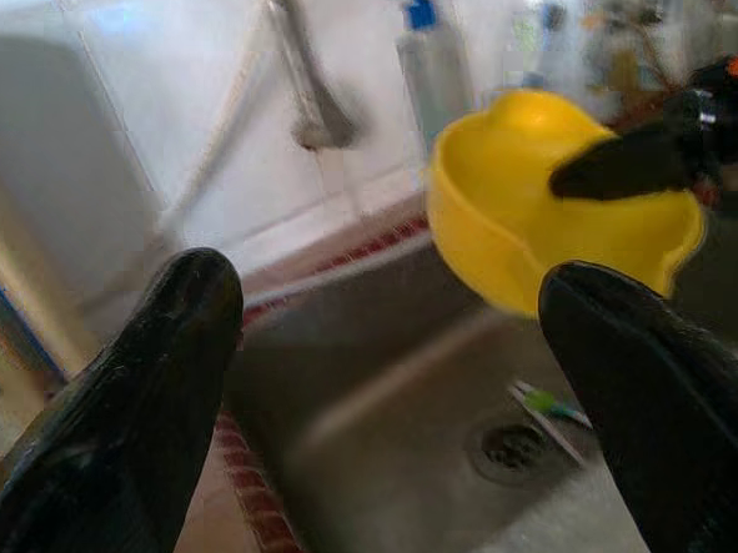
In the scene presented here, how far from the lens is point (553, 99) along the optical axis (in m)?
0.31

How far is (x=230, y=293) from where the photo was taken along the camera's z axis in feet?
0.32

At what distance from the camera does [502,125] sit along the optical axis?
319 mm

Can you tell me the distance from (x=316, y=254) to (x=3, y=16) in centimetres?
32.7

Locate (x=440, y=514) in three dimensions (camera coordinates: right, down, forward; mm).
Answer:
(58, 194, 412)

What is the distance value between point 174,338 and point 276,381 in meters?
0.41

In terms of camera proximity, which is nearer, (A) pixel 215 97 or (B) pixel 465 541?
(B) pixel 465 541

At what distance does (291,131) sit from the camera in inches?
20.43

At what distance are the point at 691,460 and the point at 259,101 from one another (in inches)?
19.53

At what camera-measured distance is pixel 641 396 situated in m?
0.07

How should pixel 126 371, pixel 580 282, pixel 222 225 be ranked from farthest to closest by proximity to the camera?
pixel 222 225 → pixel 580 282 → pixel 126 371

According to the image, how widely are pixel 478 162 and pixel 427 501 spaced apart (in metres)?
0.28

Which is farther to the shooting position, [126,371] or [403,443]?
[403,443]

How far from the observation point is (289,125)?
0.52 metres

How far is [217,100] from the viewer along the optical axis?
477 millimetres

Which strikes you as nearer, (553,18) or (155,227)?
(155,227)

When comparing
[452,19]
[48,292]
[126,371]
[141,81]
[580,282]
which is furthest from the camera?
[452,19]

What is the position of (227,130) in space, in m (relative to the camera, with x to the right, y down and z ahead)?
(-0.137, -0.142, 0.486)

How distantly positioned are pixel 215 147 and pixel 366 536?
37.2 centimetres

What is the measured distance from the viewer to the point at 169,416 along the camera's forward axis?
0.220ft

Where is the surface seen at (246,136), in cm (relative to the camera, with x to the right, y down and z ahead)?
(-12.1, -13.9, 49.8)

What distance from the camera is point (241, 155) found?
50.0 cm

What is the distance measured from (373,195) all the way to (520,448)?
310 millimetres
